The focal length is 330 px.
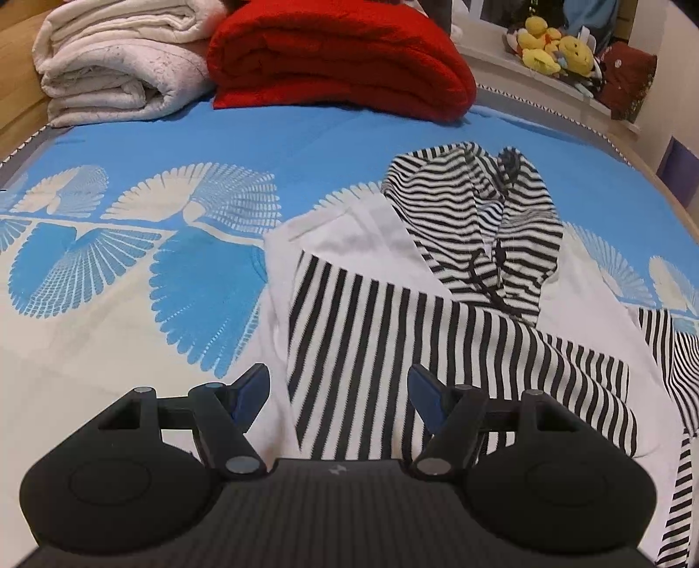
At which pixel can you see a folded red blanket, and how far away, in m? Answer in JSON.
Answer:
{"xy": [341, 57], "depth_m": 0.524}

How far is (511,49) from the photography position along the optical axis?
120.3cm

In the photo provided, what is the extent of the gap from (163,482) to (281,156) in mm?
507

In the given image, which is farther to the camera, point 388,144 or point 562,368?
point 388,144

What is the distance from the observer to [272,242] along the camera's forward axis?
0.325 meters

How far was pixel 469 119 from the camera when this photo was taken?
2.300ft

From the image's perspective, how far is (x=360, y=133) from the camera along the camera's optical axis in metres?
0.562

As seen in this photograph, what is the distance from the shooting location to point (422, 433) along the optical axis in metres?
0.235

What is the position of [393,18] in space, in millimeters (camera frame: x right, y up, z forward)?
(108, 553, 471)

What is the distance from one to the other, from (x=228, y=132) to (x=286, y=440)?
549 mm

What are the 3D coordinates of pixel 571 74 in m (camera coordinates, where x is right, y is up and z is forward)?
(0.989, 0.932, 0.873)

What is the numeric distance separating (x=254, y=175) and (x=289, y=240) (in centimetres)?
17.0

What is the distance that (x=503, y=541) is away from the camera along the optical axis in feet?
0.120

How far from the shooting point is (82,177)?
1.439 ft

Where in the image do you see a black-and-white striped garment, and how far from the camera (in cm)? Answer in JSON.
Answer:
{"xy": [441, 315], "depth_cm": 30.2}

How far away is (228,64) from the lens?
535 mm

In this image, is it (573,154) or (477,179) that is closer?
(477,179)

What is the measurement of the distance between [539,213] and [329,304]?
0.320 m

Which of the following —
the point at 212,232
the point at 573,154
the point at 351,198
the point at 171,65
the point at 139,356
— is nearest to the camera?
the point at 139,356
